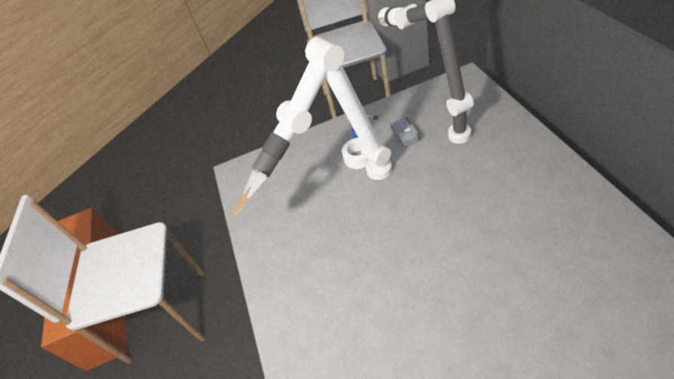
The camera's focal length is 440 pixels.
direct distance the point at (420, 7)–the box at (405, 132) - 0.44 meters.
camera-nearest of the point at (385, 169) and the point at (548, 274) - The point at (548, 274).
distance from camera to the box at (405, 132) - 1.64 meters.
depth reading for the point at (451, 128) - 1.60 meters.
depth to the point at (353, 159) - 1.58 meters.
